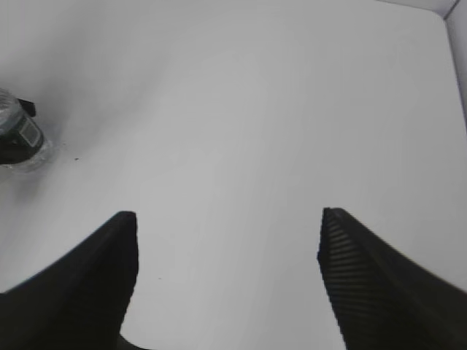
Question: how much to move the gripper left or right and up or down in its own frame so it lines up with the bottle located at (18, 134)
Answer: left: 22.0 cm, down: 5.8 cm

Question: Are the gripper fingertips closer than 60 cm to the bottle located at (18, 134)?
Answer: yes

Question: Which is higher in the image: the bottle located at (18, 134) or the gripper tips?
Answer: the bottle located at (18, 134)

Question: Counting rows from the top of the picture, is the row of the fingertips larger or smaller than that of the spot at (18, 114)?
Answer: larger

